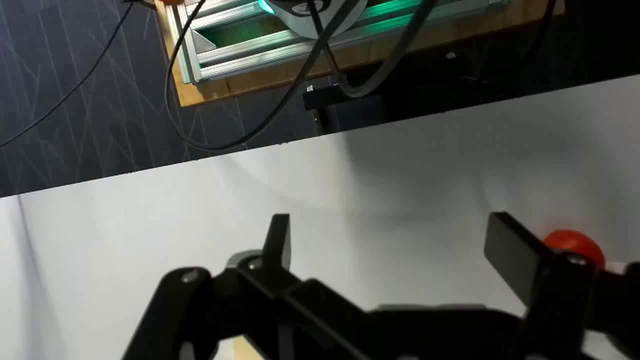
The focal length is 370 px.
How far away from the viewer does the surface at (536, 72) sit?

The surface at (536, 72) appears at a camera distance of 1082 mm.

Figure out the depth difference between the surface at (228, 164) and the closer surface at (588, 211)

The extra depth of the surface at (228, 164) over the surface at (588, 211) is 99 mm.

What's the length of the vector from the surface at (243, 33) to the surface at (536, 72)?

The surface at (536, 72) lies at a distance from the surface at (243, 33) of about 913 mm.

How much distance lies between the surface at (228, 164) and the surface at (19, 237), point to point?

The real-world distance between the surface at (228, 164) and the surface at (19, 237) is approximately 424 mm.

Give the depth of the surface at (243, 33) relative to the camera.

Along the camera's viewing axis, the surface at (243, 33) is 574 mm out.

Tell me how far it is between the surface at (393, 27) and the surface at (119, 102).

The straight-line distance between the surface at (393, 27) and the surface at (119, 102) is 1274 mm.

